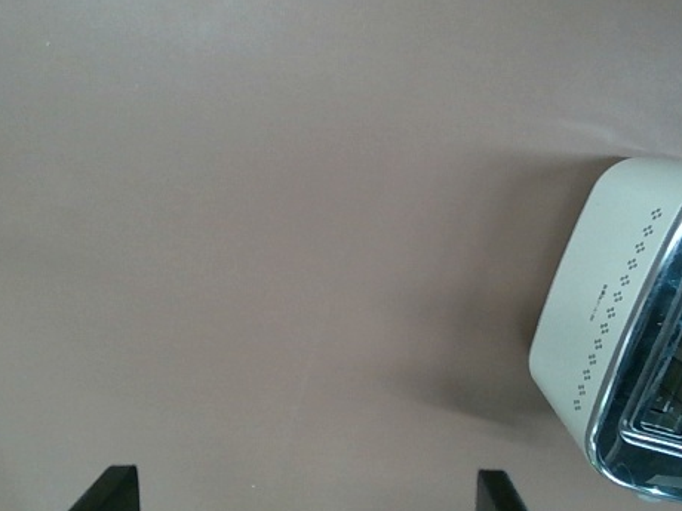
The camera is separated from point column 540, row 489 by 62.3 cm.
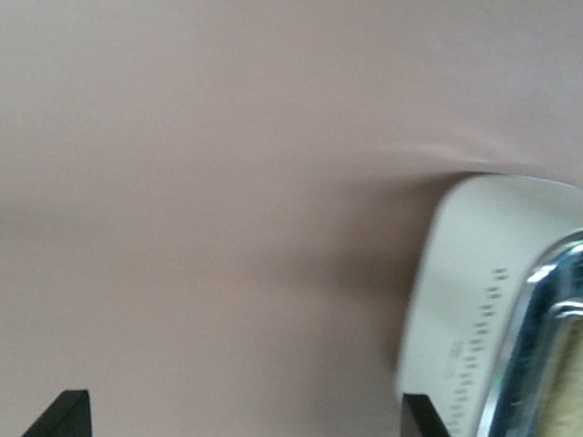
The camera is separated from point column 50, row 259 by 46.4 cm.
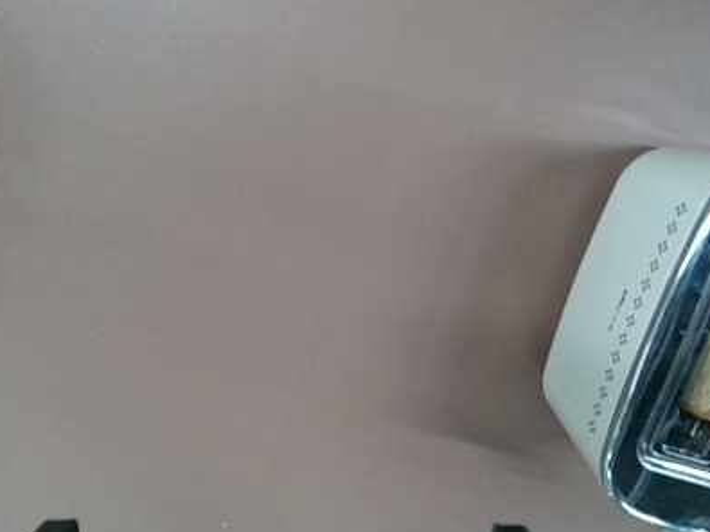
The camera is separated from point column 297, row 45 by 56.5 cm.
